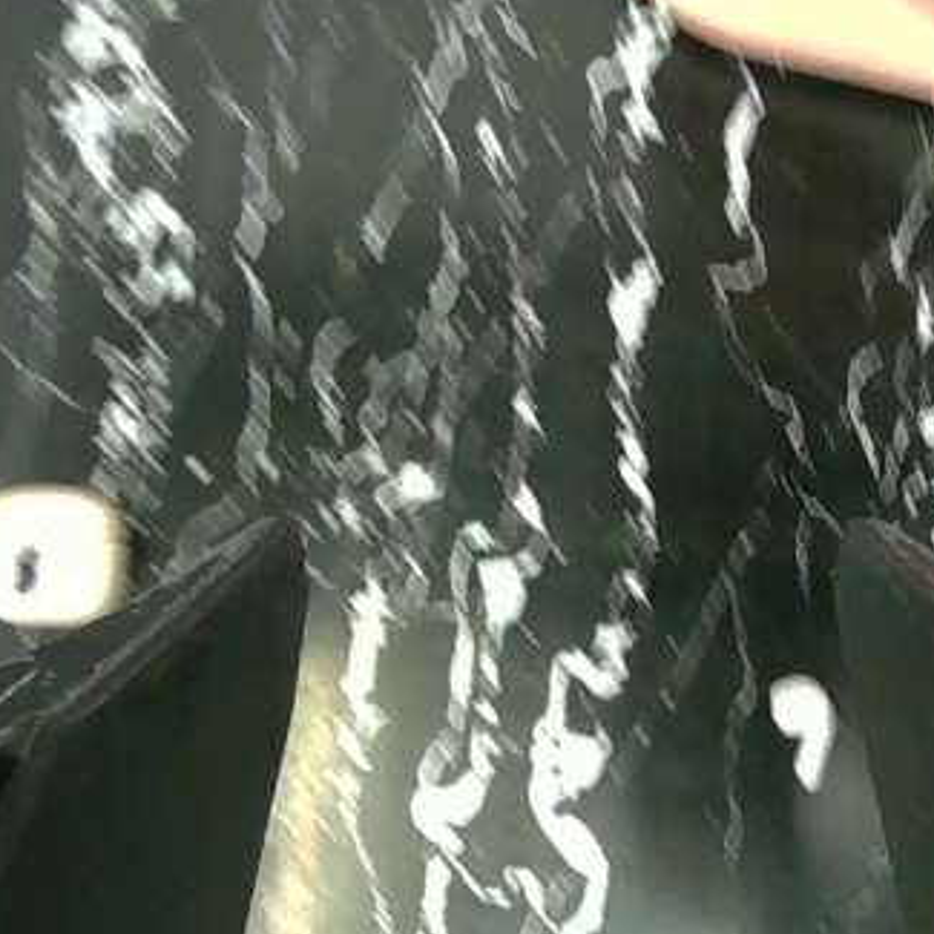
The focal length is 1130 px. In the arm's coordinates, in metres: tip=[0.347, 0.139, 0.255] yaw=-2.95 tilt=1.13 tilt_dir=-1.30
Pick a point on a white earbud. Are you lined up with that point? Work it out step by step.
White earbud: at (41, 547)
Going straight down, the gripper lands at: (685, 628)
Error right in the image ≈ -0.221 m
Error up in the image ≈ 0.029 m
Image right, in the arm's axes = (cos(yaw), sin(yaw)) = (cos(-2.95), sin(-2.95)) = (-0.982, -0.190)
Image up, in the arm's axes = (-sin(yaw), cos(yaw)) = (0.190, -0.982)
Move = error right * image right + error up * image up = -0.221 * (-0.982, -0.190) + 0.029 * (0.190, -0.982) = (0.223, 0.014) m
Goal = tip + move = (0.347, 0.139) + (0.223, 0.014) = (0.570, 0.153) m
Length of the move = sqrt(0.223^2 + 0.014^2) = 0.223 m
Lined up (within 0.02 m)? 0.223 >= 0.02, so no
